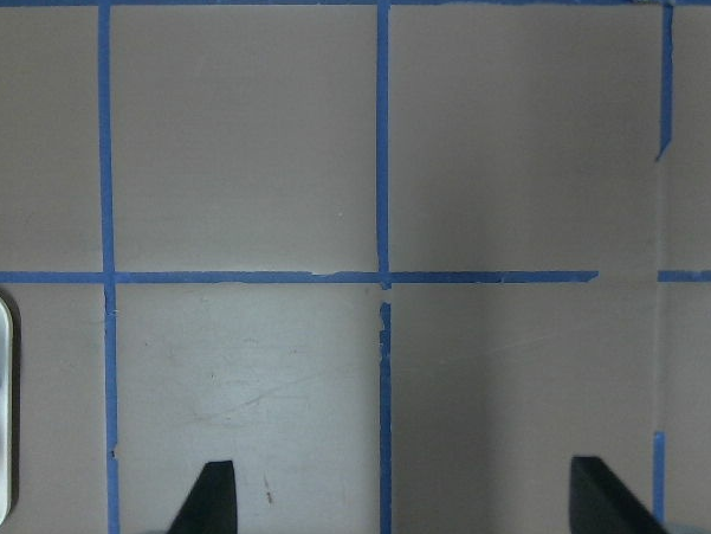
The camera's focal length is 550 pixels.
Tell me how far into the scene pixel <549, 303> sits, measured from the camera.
Around 0.477 metres.
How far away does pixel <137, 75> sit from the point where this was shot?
About 0.475 metres.
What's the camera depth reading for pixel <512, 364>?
About 0.479 metres from the camera.
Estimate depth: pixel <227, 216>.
0.478 metres, roughly.
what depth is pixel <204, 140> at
The depth is 0.476 metres.
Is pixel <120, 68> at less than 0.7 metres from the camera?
yes
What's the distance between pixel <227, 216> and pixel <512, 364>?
Best guess: 0.280 metres.
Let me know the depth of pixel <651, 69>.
Maybe 0.471 metres.
